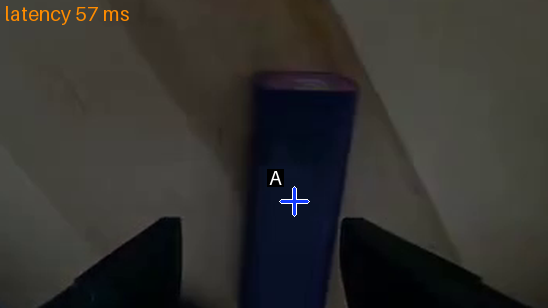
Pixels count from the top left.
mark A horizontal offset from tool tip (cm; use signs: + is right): 1.0
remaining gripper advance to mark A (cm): 2.2
